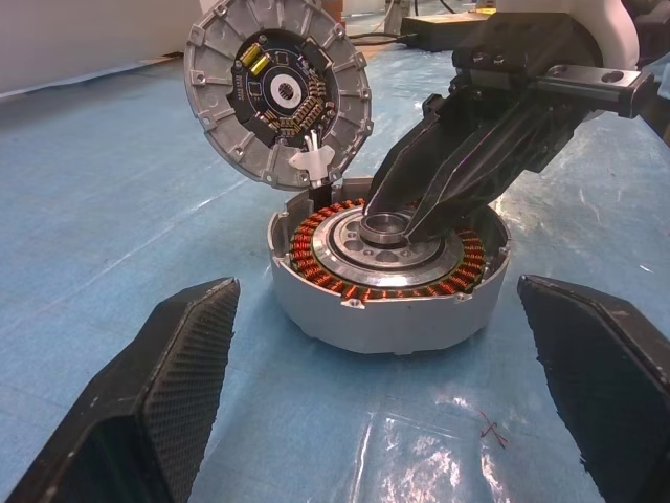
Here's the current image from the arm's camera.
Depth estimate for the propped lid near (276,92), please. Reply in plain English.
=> Looks like 0.187 m.
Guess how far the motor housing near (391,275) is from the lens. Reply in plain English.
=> Estimated at 0.146 m.
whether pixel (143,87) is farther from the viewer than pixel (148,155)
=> yes
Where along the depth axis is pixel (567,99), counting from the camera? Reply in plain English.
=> Its depth is about 0.146 m.
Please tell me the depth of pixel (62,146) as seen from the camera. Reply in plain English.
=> It's roughly 0.345 m from the lens.
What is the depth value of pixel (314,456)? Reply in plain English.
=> That's 0.122 m.
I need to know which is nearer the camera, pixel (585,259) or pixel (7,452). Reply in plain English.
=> I'd say pixel (7,452).
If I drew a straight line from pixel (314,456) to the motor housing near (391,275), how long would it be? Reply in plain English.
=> 0.064 m or so.
